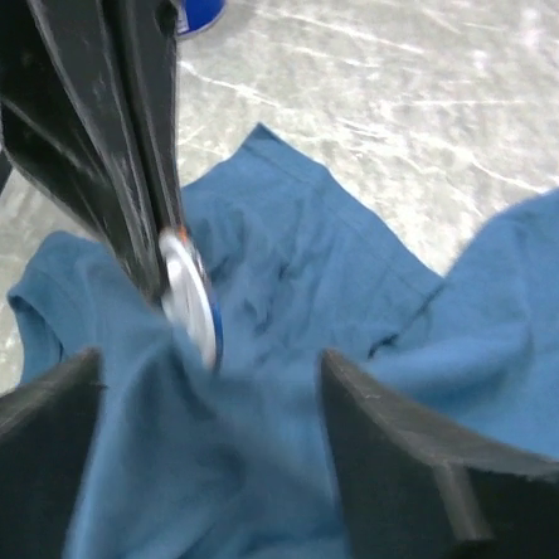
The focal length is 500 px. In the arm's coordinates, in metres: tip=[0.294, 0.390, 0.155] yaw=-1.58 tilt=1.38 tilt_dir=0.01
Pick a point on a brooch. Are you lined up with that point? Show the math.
Brooch: pixel (189, 305)
Where the gripper would land if lowered vertically: (208, 360)
Gap right in the picture ≈ -0.004 m
Gap up in the picture ≈ 0.013 m
Picture right, in the arm's axes = (cos(yaw), sin(yaw)) = (cos(-1.58), sin(-1.58)) = (-0.009, -1.000)
Picture up, in the arm's axes = (-sin(yaw), cos(yaw)) = (1.000, -0.009)
Move = gap right * picture right + gap up * picture up = -0.004 * (-0.009, -1.000) + 0.013 * (1.000, -0.009) = (0.013, 0.004) m
Goal = tip + move = (0.294, 0.390) + (0.013, 0.004) = (0.307, 0.394) m
Length of the move = sqrt(0.013^2 + 0.004^2) = 0.014 m
Lined up (within 0.02 m)? 0.014 < 0.02, so yes
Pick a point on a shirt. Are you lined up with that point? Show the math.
Shirt: pixel (242, 504)
Where the gripper would land if lowered vertically: (208, 360)
Gap right in the picture ≈ 0.002 m
Gap up in the picture ≈ -0.026 m
Picture right, in the arm's axes = (cos(yaw), sin(yaw)) = (cos(-1.58), sin(-1.58)) = (-0.009, -1.000)
Picture up, in the arm's axes = (-sin(yaw), cos(yaw)) = (1.000, -0.009)
Move = gap right * picture right + gap up * picture up = 0.002 * (-0.009, -1.000) + (-0.026) * (1.000, -0.009) = (-0.026, -0.002) m
Goal = tip + move = (0.294, 0.390) + (-0.026, -0.002) = (0.268, 0.388) m
Length of the move = sqrt((-0.026)^2 + (-0.002)^2) = 0.026 m
Lined up (within 0.02 m)? 0.026 >= 0.02, so no
